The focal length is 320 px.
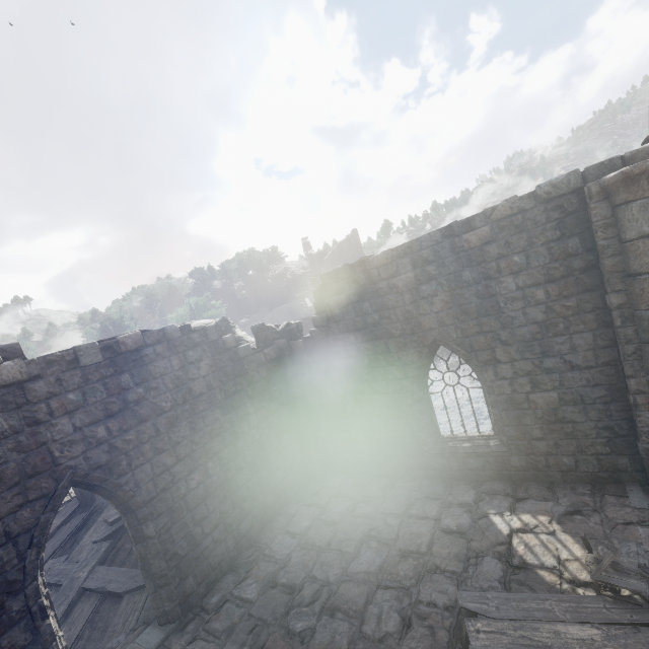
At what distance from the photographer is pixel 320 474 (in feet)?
37.9

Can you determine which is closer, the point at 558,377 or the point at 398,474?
the point at 558,377

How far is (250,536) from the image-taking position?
9219mm

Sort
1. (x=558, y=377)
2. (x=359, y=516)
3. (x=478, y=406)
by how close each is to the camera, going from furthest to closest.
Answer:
1. (x=478, y=406)
2. (x=359, y=516)
3. (x=558, y=377)

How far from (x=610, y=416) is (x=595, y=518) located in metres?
2.16

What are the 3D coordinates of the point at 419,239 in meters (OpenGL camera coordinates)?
(2.44, 2.18, -8.34)

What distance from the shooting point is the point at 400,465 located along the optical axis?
1021 centimetres

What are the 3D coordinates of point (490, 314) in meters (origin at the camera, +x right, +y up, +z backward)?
(4.04, 0.23, -7.90)

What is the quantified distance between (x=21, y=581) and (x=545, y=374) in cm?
1093

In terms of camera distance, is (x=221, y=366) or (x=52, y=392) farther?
(x=221, y=366)

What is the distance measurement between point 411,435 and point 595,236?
6684mm

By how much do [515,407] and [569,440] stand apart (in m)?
1.30

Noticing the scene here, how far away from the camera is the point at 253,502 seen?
952 cm

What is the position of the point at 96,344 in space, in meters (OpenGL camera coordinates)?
(-4.94, -0.43, -7.04)

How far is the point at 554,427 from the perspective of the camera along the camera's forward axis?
778 cm

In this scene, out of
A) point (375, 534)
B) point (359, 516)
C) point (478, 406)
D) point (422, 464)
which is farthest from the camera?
point (478, 406)

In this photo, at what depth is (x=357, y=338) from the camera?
393 inches

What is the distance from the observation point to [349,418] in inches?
425

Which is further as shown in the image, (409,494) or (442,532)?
(409,494)

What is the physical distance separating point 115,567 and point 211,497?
4054 mm

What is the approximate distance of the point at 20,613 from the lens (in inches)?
210

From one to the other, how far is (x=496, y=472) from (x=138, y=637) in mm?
9316

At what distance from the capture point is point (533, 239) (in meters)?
7.13
